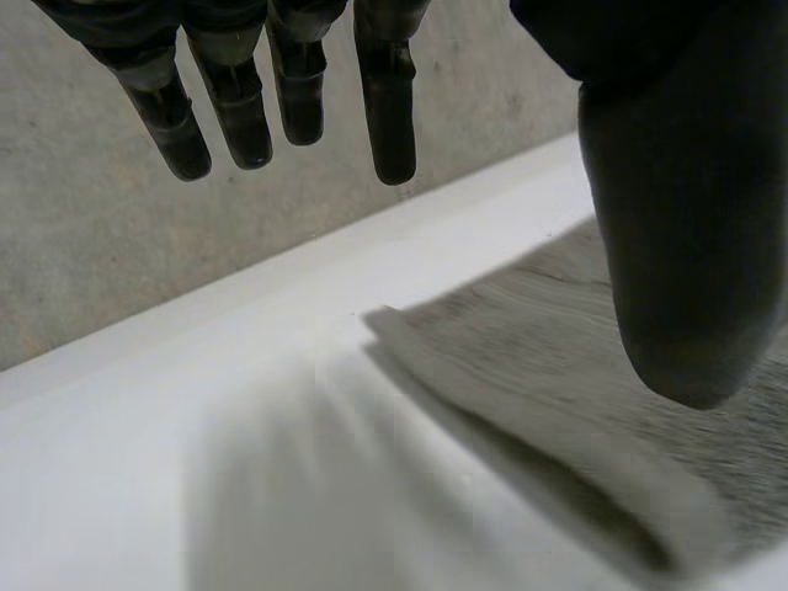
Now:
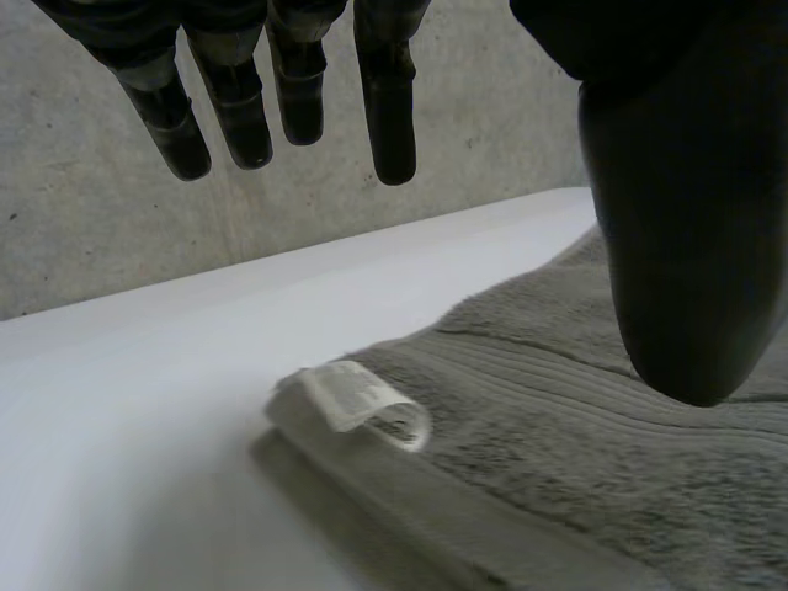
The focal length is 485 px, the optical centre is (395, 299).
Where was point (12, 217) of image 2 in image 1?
[232, 184]
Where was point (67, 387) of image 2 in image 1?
[329, 302]
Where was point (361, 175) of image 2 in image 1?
[505, 99]
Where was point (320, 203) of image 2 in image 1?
[471, 133]
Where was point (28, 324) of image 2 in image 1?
[259, 271]
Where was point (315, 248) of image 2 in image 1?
[472, 176]
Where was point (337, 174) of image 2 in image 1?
[484, 101]
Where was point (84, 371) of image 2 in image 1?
[334, 291]
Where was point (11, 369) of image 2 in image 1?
[274, 299]
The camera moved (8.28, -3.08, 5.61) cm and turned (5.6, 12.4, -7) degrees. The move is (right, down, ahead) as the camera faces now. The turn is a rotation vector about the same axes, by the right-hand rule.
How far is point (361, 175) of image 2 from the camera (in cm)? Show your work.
In image 1: (505, 99)
Lens distortion: small
Without the rotation = (505, 99) rotated by (-5.6, -12.4, 7) degrees = (416, 165)
Parallax in x = 416 - 361 = 55 px
Pixels from centre = 416 - 395 = 21 px
Depth = (focal length · move right - pixels from centre · move ahead) / parallax = (485 · 8.28 - 21 · 5.61) / 55 = (4015.8 - 117.81) / 55 = 3897.99 / 55 = 70.9 cm
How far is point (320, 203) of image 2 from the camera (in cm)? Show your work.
In image 1: (471, 133)
Lens distortion: small
Without the rotation = (471, 133) rotated by (-5.6, -12.4, 7) degrees = (381, 190)
Parallax in x = 381 - 320 = 61 px
Pixels from centre = 381 - 395 = -14 px
Depth = (focal length · move right - pixels from centre · move ahead) / parallax = (485 · 8.28 - (-14) · 5.61) / 61 = (4015.8 - (-78.54)) / 61 = 4094.34 / 61 = 67.1 cm
